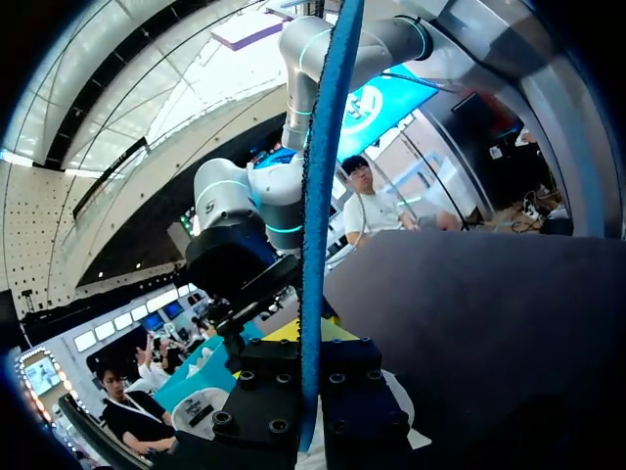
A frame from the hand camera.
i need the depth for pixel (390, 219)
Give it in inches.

52.9

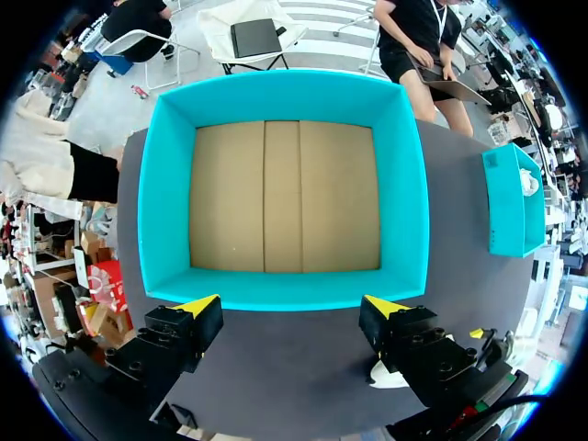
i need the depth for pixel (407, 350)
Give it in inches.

2.0

